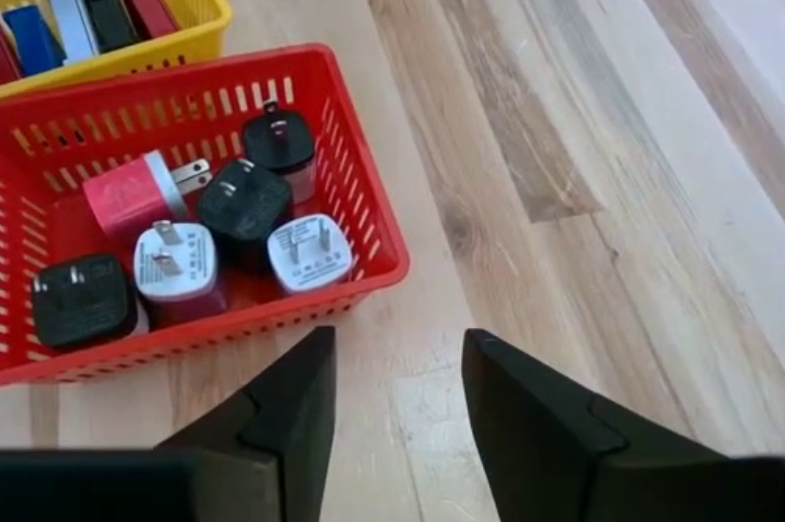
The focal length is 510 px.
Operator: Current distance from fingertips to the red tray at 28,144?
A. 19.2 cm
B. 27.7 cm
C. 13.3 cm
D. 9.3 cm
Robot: A.
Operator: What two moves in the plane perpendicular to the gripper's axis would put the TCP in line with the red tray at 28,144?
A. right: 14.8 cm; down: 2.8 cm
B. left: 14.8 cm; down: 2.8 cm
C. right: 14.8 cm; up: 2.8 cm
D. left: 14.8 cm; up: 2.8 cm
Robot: D.
